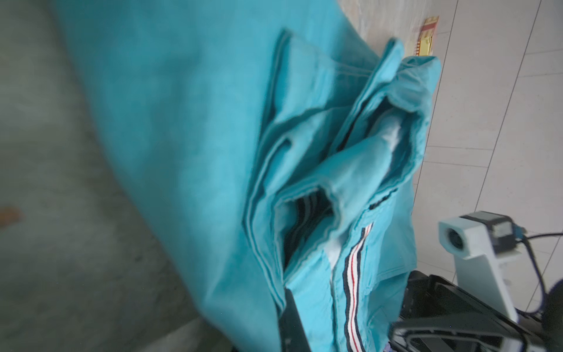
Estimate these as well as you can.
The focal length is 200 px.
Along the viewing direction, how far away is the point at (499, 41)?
About 18 inches from the camera.
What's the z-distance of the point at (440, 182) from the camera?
Depth: 23 inches.
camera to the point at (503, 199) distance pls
That's 20 inches.
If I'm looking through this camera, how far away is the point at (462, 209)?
The point at (462, 209) sits about 22 inches away.
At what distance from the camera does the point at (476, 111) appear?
It's roughly 20 inches from the lens.
